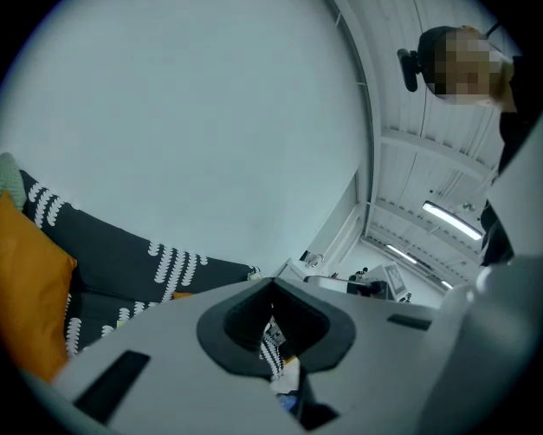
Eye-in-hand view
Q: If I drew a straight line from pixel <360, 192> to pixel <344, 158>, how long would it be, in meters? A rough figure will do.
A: About 1.52 meters, straight-line.
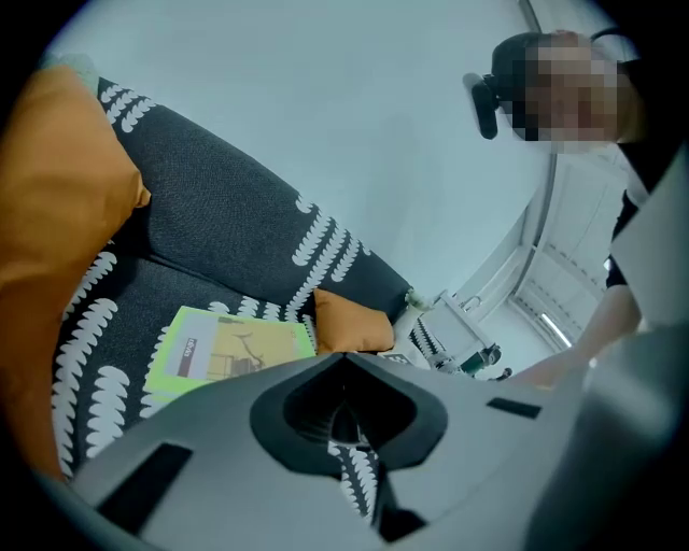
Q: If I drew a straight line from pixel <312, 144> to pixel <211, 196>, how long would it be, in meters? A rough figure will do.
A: About 0.26 meters, straight-line.
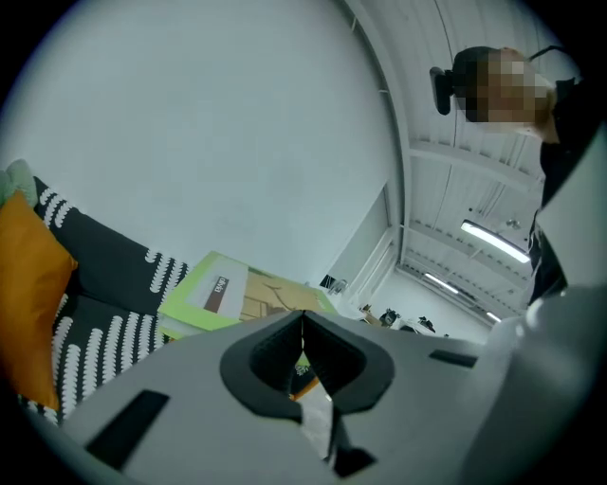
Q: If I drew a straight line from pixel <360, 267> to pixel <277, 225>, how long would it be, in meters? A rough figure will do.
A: About 2.23 meters, straight-line.
